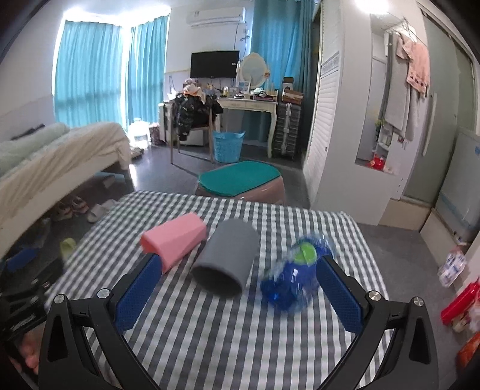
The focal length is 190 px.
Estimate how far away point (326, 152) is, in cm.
108.3
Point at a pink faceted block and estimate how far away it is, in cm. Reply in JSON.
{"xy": [175, 237], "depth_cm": 25.3}
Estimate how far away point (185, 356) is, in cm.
15.2
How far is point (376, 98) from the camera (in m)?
0.778
